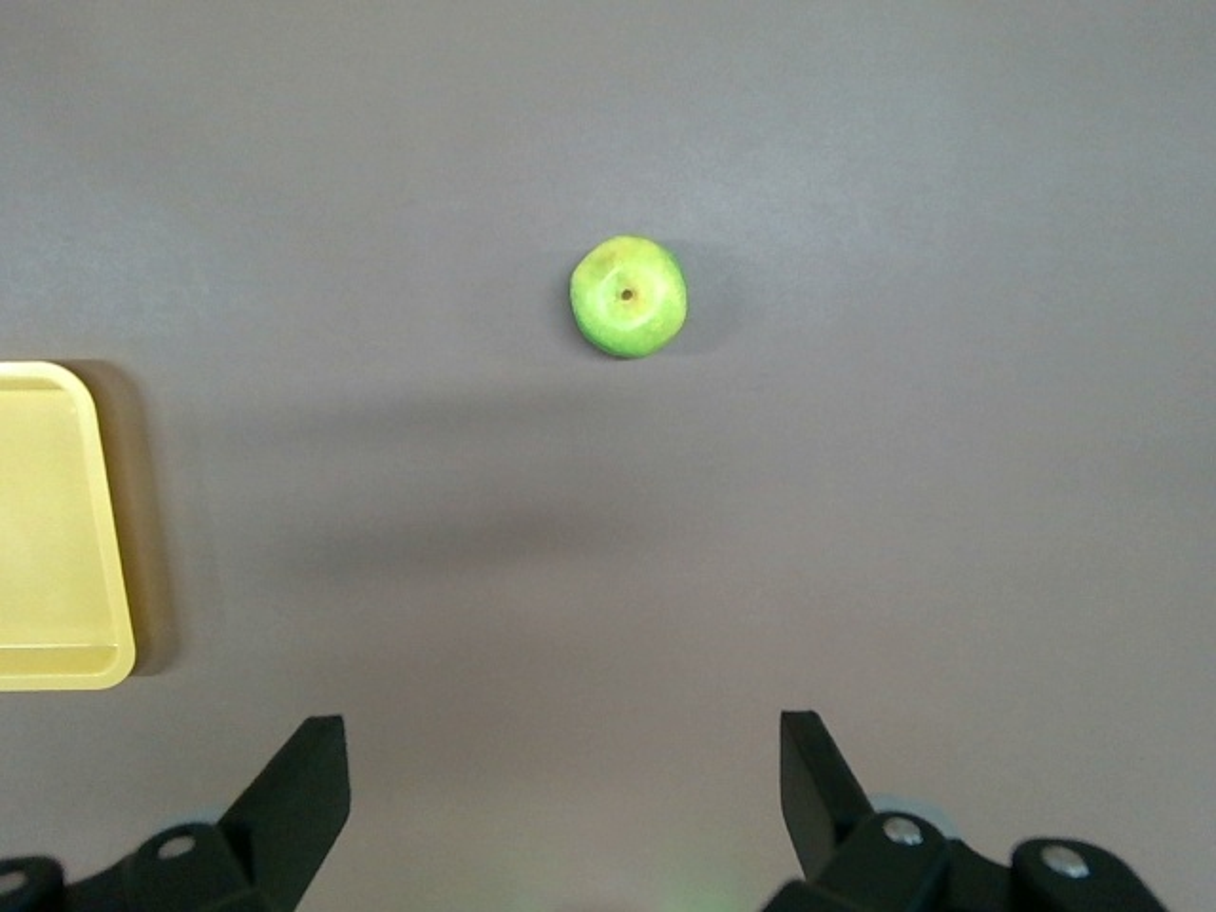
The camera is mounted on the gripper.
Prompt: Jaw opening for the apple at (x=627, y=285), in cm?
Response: It measures about 7.5 cm.

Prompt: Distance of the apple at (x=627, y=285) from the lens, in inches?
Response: About 18.9 in from the camera.

